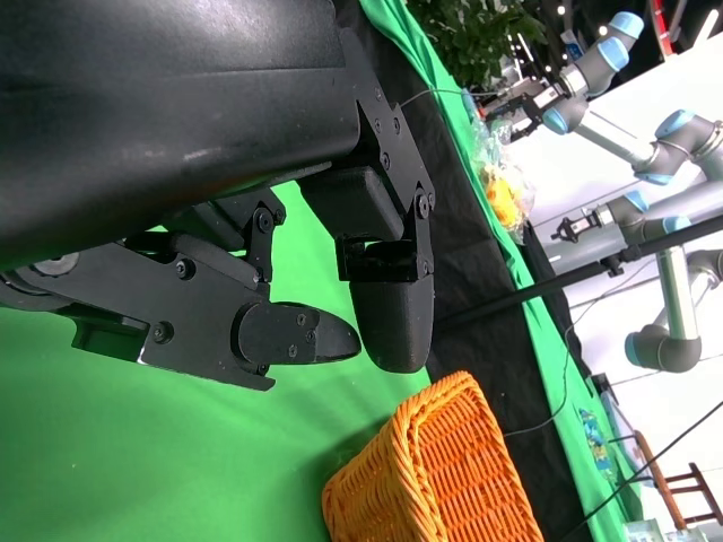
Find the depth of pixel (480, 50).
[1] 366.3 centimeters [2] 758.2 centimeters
1
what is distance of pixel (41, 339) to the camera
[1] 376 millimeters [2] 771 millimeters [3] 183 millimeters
3
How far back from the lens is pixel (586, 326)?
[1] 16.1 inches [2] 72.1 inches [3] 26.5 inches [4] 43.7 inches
2
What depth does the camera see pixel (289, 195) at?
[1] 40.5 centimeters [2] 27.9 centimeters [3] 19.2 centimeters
1
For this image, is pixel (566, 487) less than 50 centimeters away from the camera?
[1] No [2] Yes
1
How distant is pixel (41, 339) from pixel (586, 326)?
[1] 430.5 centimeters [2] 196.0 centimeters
2
